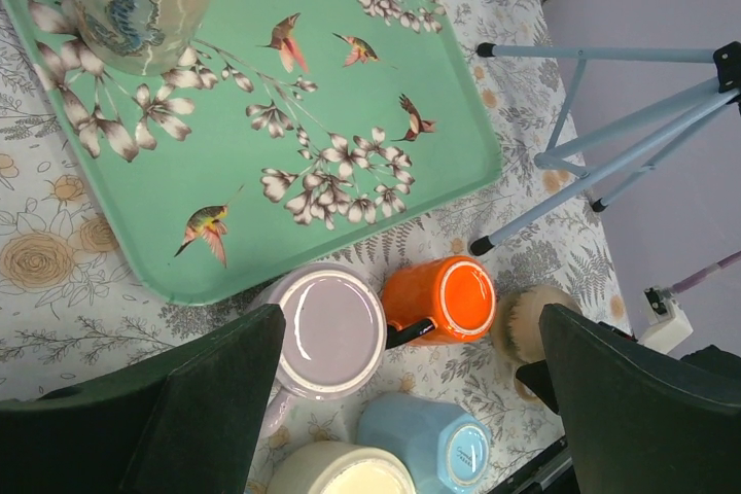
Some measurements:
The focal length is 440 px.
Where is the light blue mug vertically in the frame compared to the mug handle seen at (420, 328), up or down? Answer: Down.
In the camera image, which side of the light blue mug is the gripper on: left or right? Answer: Left.
